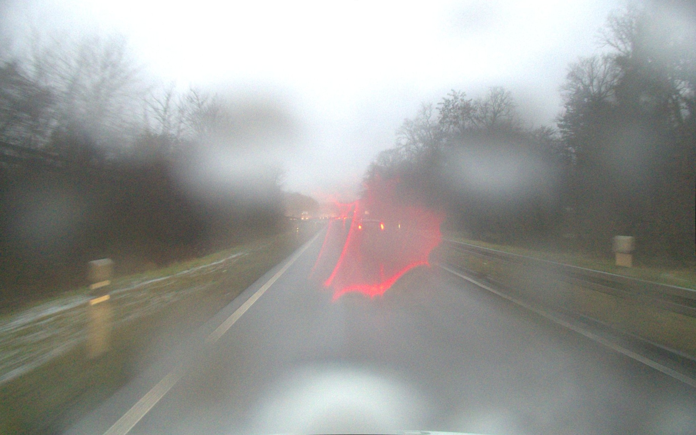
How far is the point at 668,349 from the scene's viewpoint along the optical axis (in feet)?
23.9

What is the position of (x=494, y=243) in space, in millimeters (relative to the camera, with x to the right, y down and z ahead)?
(6183, 1226, 25778)

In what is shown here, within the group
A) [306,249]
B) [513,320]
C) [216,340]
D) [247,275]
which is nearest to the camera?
[216,340]

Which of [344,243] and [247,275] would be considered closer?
[247,275]

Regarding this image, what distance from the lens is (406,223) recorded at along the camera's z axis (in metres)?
40.6

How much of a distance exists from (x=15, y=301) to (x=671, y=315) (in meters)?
13.1

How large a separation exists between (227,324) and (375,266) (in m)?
20.9

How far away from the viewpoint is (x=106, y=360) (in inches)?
246

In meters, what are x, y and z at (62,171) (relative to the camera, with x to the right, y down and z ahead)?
(-10.25, -1.42, 20.61)

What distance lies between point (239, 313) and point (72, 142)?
14.8 m

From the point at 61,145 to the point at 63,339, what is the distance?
13151 mm

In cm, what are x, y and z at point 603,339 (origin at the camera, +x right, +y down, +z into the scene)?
(331, 158, 776)

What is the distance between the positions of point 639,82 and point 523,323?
26.2 metres

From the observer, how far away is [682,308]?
706 cm

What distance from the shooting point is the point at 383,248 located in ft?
96.0

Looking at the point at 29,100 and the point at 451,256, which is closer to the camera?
the point at 29,100

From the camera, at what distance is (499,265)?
1727 cm

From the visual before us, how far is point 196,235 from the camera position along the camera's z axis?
31675 millimetres

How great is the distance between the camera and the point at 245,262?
1952 cm

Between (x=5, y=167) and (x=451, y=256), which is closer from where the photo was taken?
(x=5, y=167)

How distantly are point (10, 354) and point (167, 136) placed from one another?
77.5ft

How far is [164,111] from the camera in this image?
102 ft

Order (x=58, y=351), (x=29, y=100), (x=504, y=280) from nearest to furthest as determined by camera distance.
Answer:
1. (x=58, y=351)
2. (x=504, y=280)
3. (x=29, y=100)
